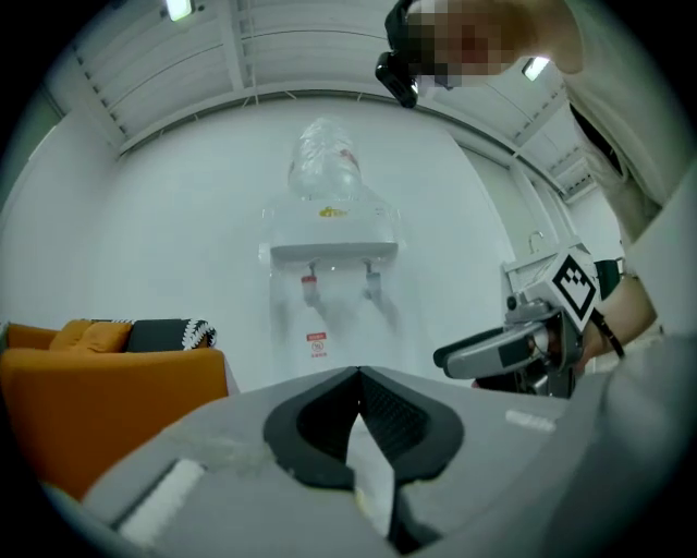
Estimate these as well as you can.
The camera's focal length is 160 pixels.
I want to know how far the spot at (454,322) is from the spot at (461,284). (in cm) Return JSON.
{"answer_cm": 19.4}
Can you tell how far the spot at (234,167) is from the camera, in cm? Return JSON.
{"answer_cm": 74.4}
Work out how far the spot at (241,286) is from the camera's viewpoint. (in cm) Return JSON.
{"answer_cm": 59.4}
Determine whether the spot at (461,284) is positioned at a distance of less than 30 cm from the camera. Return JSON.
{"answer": false}
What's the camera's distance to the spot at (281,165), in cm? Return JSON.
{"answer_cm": 78.2}
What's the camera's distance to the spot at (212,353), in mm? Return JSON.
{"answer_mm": 447}
